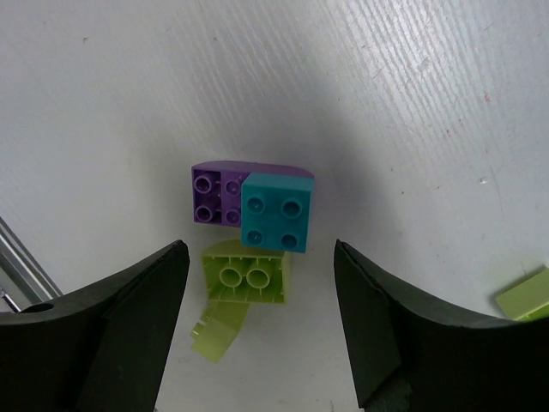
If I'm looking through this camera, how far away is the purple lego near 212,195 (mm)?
Around 180 mm.
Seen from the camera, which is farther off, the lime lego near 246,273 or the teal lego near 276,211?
The lime lego is deeper.
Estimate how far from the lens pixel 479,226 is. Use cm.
Around 17.6 cm.
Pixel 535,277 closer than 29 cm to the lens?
Yes.
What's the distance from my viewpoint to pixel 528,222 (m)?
Roughly 0.171 m from the viewpoint.
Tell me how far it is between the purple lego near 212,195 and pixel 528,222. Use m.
It's about 0.165 m.
